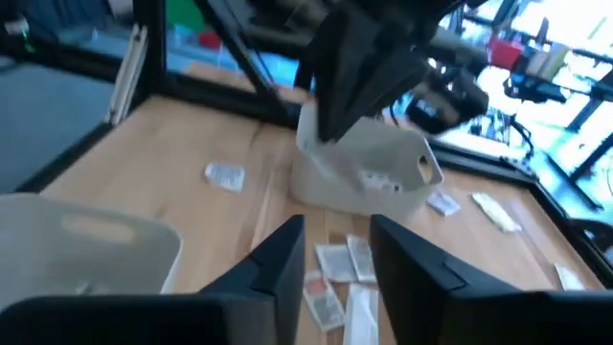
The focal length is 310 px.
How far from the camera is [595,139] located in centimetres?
304.7

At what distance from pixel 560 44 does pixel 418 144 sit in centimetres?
216.6

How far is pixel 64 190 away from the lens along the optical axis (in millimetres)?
333

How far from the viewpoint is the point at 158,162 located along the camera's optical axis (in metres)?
0.403

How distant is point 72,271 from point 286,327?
10.86 inches

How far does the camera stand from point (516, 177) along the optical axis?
0.602m

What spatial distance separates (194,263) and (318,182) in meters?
0.166

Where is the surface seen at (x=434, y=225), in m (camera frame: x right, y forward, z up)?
(0.177, 0.448, -0.077)

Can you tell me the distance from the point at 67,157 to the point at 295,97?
0.413 m

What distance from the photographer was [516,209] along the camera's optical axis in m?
0.542

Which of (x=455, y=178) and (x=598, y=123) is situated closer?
(x=455, y=178)

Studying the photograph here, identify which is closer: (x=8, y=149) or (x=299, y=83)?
(x=299, y=83)

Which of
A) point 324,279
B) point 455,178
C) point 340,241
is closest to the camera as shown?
point 324,279

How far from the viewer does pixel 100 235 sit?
0.800 feet

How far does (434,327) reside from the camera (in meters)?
0.062

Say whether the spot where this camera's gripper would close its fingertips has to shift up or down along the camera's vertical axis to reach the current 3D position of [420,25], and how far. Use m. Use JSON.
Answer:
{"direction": "up", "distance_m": 0.115}

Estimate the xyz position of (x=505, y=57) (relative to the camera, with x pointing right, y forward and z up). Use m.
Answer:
(1.278, 2.032, 0.762)

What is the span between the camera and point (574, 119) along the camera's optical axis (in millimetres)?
3244

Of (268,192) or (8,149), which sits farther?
(8,149)

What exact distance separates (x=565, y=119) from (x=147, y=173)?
13.568 ft

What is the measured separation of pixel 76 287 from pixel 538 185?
725 mm

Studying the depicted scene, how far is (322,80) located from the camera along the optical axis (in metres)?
0.201

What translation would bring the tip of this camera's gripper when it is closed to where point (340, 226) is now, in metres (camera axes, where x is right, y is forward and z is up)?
(0.026, 0.288, -0.051)

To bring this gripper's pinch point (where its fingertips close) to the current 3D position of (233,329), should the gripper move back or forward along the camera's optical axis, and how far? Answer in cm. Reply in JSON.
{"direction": "back", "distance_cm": 7.2}

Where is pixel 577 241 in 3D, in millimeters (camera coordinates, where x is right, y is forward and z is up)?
(425, 492, -112)

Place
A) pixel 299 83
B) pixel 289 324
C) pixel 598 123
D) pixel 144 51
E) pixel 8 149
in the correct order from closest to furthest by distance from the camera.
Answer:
pixel 289 324, pixel 144 51, pixel 299 83, pixel 8 149, pixel 598 123

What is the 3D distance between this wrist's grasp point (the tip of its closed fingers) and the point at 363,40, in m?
0.126
